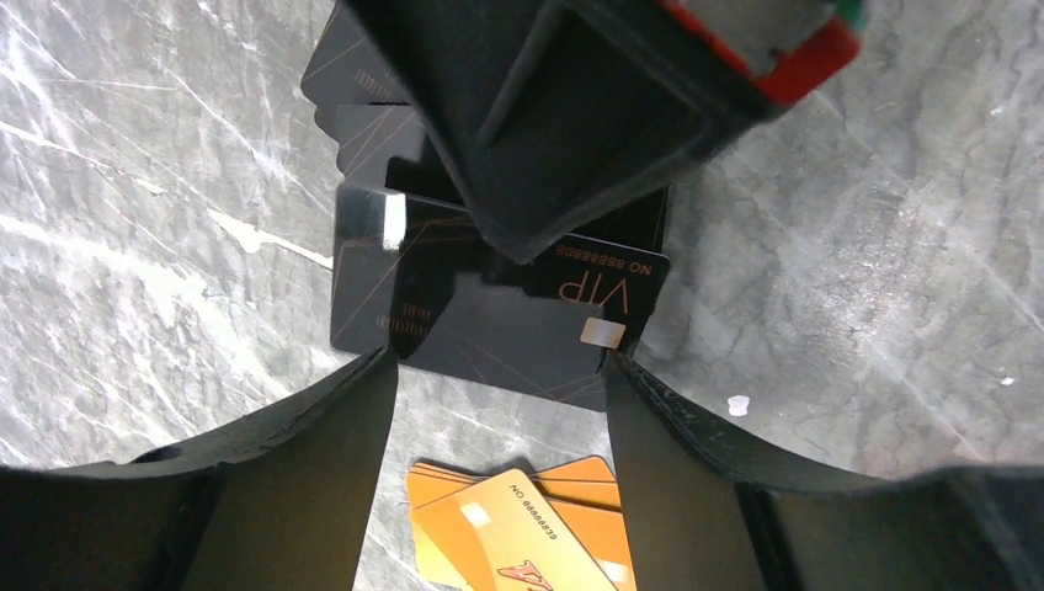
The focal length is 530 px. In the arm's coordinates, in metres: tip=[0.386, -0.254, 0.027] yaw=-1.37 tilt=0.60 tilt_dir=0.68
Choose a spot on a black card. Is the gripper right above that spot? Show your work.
Black card: at (497, 323)
Spot straight below the gripper: (498, 361)
Offset right in the image ≈ 0.001 m
Offset up in the image ≈ 0.013 m
Image right, in the arm's axes = (cos(yaw), sin(yaw)) = (cos(-1.37), sin(-1.37)) = (0.199, -0.980)
Image up, in the arm's axes = (-sin(yaw), cos(yaw)) = (0.980, 0.199)
Move = offset right × image right + offset up × image up = 0.001 × (0.199, -0.980) + 0.013 × (0.980, 0.199) = (0.013, 0.002) m
Goal = tip + move = (0.386, -0.254) + (0.013, 0.002) = (0.399, -0.252) m
Distance to move = √(0.013² + 0.002²) = 0.013 m
Lined up (within 0.02 m)? 0.013 < 0.02, so yes
